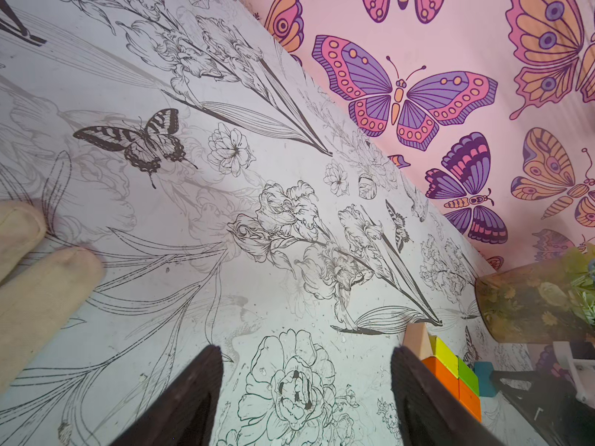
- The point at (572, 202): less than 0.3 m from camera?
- no
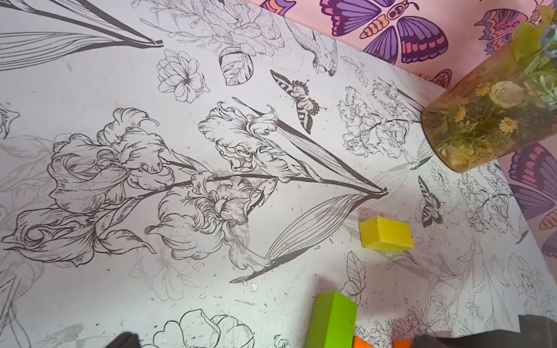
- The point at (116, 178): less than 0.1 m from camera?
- no
